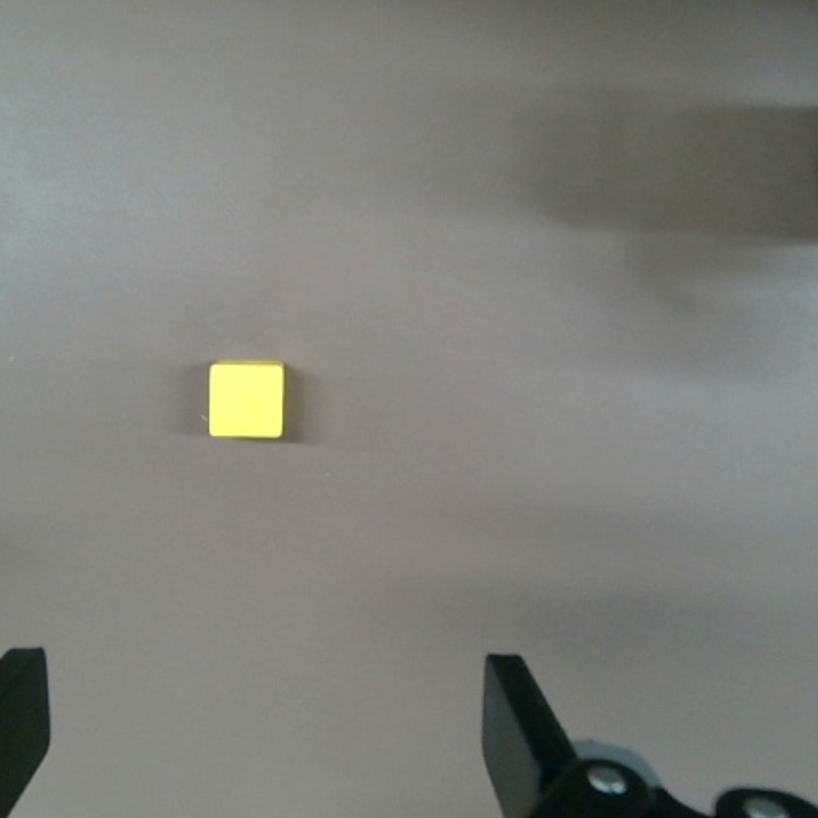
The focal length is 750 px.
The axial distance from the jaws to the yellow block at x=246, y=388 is 34.1cm.
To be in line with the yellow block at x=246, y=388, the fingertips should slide 3.6cm left.
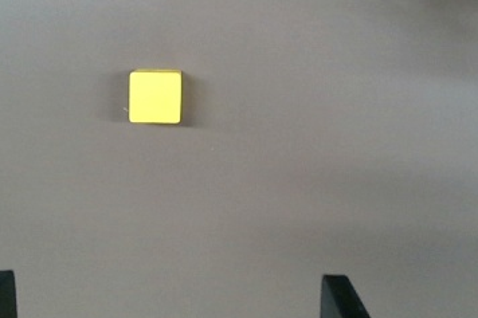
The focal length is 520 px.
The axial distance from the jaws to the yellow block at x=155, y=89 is 34.1cm.
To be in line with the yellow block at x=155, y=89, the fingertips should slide 3.6cm left.
